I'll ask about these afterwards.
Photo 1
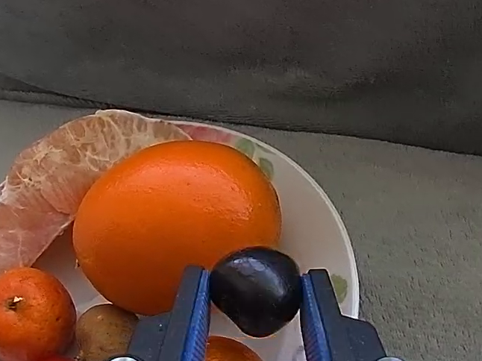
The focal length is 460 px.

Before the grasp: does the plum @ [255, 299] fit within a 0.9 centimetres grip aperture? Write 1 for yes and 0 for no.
0

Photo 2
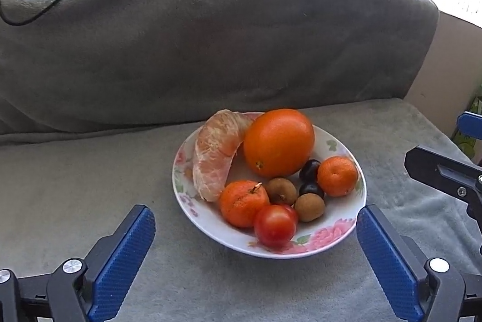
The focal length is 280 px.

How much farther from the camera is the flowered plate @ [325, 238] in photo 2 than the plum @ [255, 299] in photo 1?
8.9 centimetres

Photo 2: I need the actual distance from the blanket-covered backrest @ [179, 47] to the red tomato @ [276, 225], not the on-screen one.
19.6 centimetres

